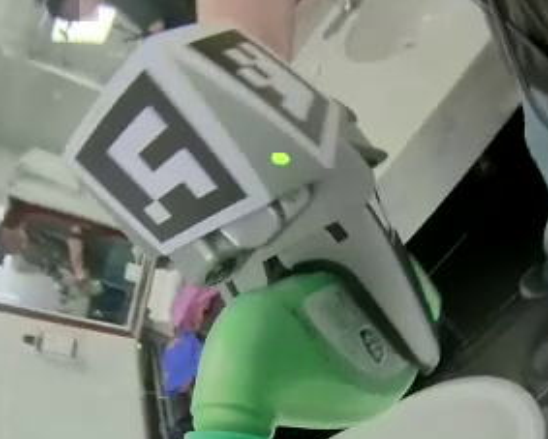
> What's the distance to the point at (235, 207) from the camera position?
The camera is separated from the point at (235, 207) by 11.9 cm.
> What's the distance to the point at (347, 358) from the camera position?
The camera is separated from the point at (347, 358) by 12.2 cm.
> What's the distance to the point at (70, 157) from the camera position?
The camera is separated from the point at (70, 157) by 11.5 cm.
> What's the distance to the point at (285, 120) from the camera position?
The camera is separated from the point at (285, 120) by 11.3 cm.
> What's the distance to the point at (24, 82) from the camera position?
The camera is separated from the point at (24, 82) by 166.9 cm.
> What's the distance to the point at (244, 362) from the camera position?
The camera is separated from the point at (244, 362) by 10.1 cm.
